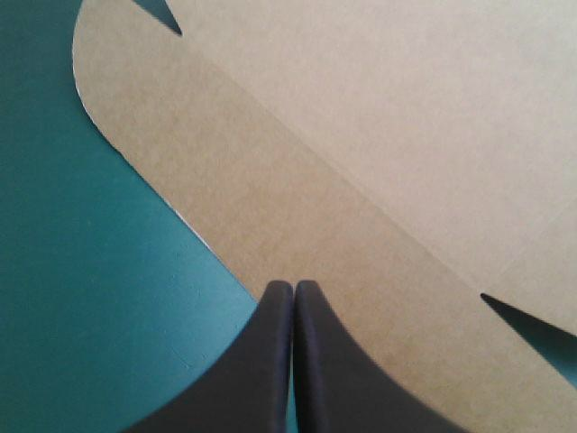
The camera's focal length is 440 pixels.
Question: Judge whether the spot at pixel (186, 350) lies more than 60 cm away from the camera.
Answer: no

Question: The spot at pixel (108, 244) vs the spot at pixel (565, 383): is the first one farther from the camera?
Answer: yes

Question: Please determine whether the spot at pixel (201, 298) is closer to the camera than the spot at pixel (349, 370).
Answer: no

